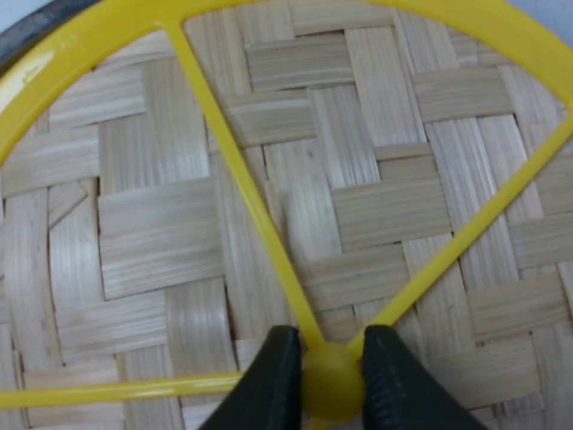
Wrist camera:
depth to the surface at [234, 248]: 0.111 meters
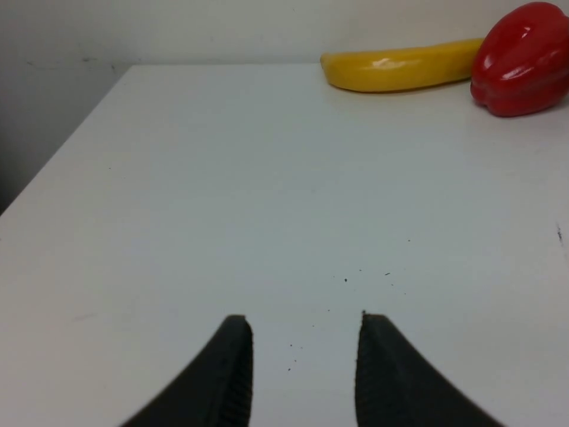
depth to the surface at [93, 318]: 0.308 meters
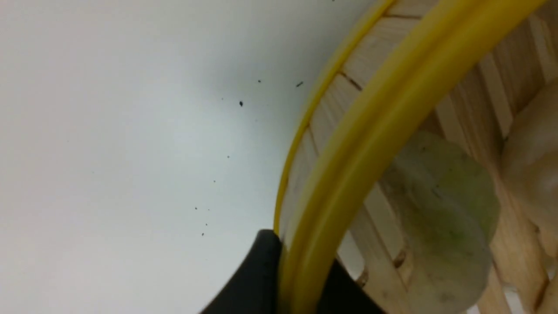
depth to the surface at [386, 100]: 0.061 meters
